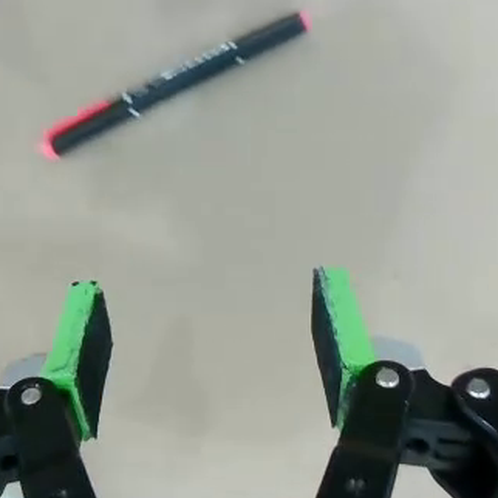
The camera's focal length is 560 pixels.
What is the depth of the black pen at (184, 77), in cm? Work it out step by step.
True size ≈ 13.2 cm
Edge pixels: (43, 146), (306, 19)
Apparent size = √((306 − 43)² + (146 − 19)²) = 292 px
Distance = focal length × true size / apparent size = 560 × 13.2 / 292 = 25.3 cm
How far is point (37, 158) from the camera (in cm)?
26.1
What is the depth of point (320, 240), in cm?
26.8
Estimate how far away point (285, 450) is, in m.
0.32
